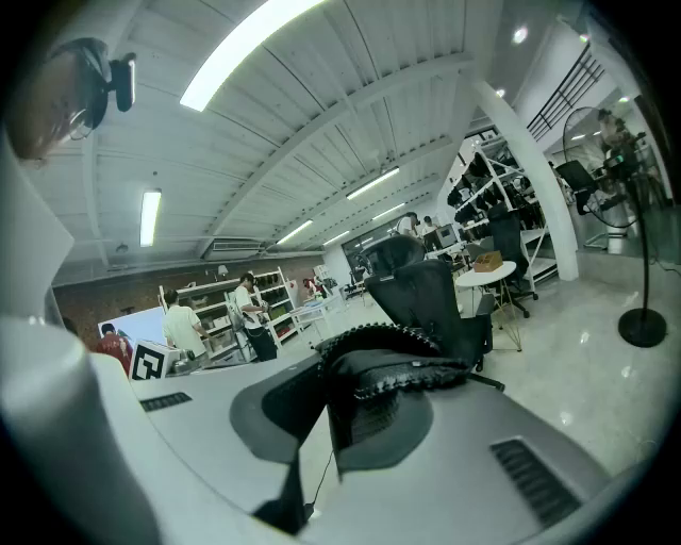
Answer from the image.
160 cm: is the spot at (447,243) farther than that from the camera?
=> Yep.
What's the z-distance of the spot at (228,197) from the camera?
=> ~217 cm.
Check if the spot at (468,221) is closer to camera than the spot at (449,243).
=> Yep.
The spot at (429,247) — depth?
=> ~361 cm.
